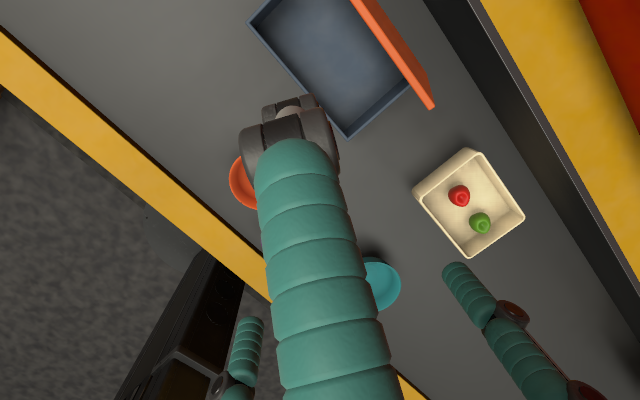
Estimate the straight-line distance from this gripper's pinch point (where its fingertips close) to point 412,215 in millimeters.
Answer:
423

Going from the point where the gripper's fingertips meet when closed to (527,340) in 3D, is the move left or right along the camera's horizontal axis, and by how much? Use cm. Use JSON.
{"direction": "right", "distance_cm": 7.7}

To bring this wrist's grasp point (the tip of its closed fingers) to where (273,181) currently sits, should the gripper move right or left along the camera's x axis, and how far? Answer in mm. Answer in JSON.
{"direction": "left", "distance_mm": 17}

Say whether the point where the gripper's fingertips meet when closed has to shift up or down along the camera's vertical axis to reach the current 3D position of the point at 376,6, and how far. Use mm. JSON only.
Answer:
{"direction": "up", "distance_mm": 240}

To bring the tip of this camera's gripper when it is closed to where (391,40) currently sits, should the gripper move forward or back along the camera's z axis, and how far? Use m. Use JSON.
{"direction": "forward", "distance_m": 0.127}

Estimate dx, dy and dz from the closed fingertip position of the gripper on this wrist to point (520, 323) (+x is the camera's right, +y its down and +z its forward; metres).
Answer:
(0.080, 0.028, -0.033)

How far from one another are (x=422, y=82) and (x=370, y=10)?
8.8 cm

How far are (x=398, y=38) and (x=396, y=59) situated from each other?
8.2cm

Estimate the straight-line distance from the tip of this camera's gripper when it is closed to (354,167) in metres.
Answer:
0.365

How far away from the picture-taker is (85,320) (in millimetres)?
1585

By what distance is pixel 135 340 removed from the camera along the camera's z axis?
1.652 meters

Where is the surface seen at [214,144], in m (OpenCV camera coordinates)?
(-0.166, -0.087, 0.497)

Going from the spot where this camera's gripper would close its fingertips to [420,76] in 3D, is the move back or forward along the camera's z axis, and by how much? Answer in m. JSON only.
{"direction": "forward", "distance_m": 0.167}

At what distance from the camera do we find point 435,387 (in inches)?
29.05

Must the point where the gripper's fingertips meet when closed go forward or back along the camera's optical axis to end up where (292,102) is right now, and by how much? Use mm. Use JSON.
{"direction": "back", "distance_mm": 75}

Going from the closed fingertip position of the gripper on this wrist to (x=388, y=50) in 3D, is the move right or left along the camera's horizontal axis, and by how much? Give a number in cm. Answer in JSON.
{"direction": "right", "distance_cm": 5.5}

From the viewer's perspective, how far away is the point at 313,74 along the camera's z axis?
1.521 ft

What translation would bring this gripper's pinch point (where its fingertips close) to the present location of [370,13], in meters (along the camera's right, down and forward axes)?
(0.036, -0.194, 0.108)

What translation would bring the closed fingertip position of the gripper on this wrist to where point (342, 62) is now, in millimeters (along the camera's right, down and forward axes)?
(24, -228, 287)
